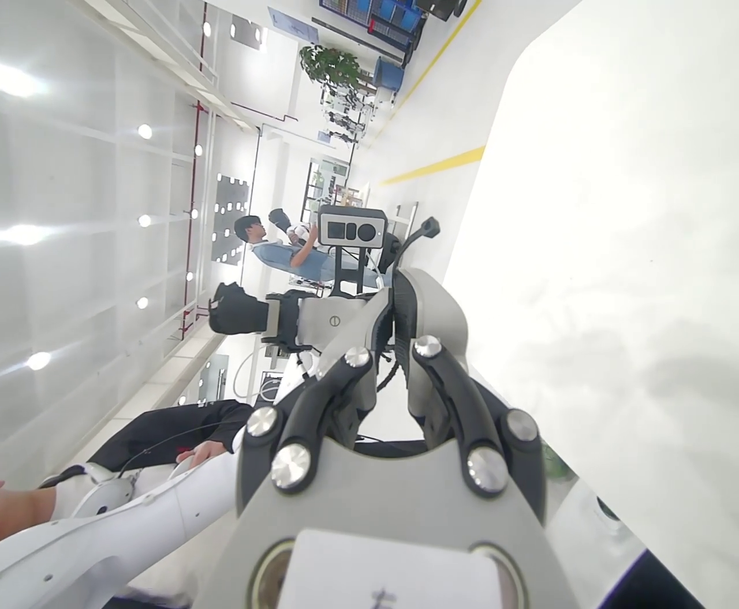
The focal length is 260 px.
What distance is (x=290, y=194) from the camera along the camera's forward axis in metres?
6.767

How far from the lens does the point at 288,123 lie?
6.426 m

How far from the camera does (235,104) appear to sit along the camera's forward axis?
6146mm

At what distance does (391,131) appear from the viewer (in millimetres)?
4869

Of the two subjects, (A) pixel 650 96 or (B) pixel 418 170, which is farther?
(B) pixel 418 170

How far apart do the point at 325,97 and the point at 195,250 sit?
190.06 inches

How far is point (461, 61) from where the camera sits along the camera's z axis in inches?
98.20

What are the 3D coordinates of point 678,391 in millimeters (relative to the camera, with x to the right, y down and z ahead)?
(234, 87, 210)

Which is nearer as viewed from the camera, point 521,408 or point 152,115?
point 521,408

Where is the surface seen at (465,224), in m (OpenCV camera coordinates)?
(0.164, -0.136, 0.574)

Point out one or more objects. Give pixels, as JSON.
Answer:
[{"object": "thin black zip tie", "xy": [430, 228]}]

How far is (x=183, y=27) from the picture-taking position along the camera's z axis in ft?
15.198

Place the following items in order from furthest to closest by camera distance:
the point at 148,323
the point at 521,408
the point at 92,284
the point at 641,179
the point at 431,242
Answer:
the point at 148,323 > the point at 92,284 > the point at 431,242 > the point at 521,408 > the point at 641,179

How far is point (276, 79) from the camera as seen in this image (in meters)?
6.006

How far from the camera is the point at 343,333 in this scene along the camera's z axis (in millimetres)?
98

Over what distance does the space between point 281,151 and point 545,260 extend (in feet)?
25.227

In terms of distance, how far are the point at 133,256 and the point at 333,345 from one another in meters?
6.481

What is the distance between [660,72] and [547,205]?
0.525 feet
